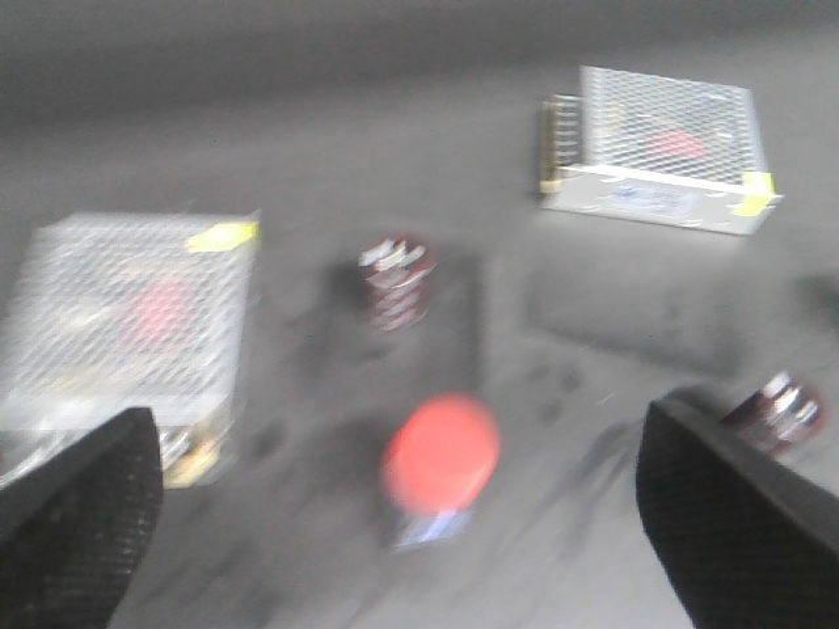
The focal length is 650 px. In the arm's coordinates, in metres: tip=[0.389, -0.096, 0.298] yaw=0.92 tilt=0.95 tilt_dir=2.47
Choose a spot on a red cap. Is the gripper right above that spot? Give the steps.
Red cap: pixel (441, 459)
Spot straight below the gripper: (379, 601)
Error right in the image ≈ 0.022 m
Error up in the image ≈ 0.041 m
Image right, in the arm's axes = (cos(yaw), sin(yaw)) = (cos(0.92), sin(0.92)) = (0.606, 0.796)
Image up, in the arm's axes = (-sin(yaw), cos(yaw)) = (-0.796, 0.606)
Move = error right × image right + error up × image up = 0.022 × (0.606, 0.796) + 0.041 × (-0.796, 0.606) = (-0.019, 0.042) m
New position = tip + move = (0.389, -0.096) + (-0.019, 0.042) = (0.370, -0.054) m
Length of the move = √((-0.019)² + 0.042²) = 0.046 m
Lined up (within 0.02 m)? 0.046 ≥ 0.02, so no
